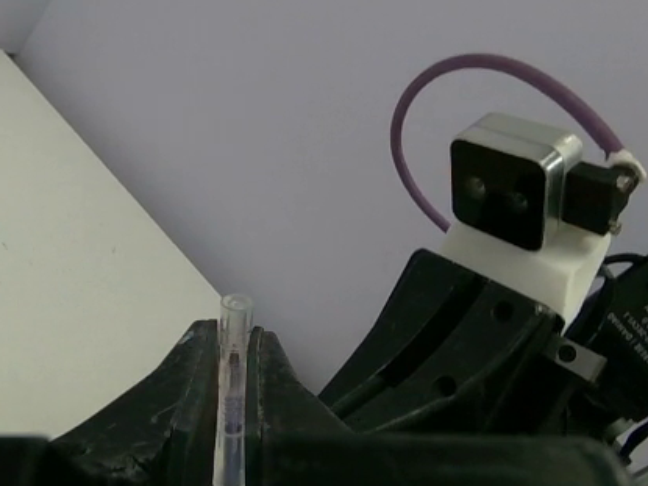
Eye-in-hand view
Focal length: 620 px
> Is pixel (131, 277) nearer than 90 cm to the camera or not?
Yes.
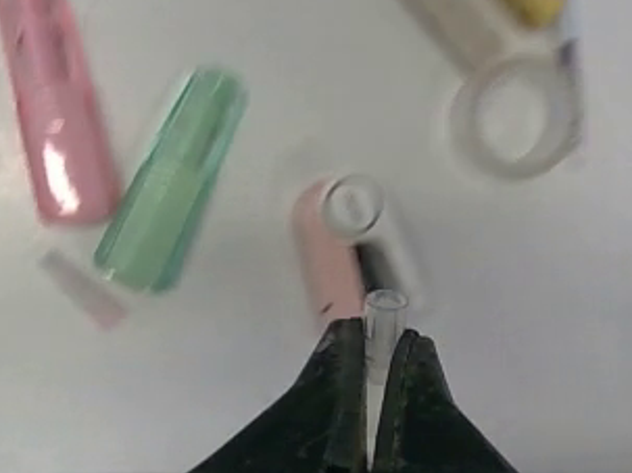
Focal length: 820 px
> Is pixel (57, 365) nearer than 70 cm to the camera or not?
Yes.
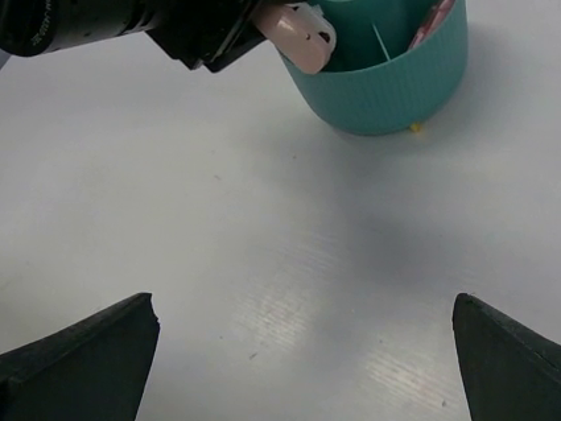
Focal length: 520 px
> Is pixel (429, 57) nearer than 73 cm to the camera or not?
Yes.
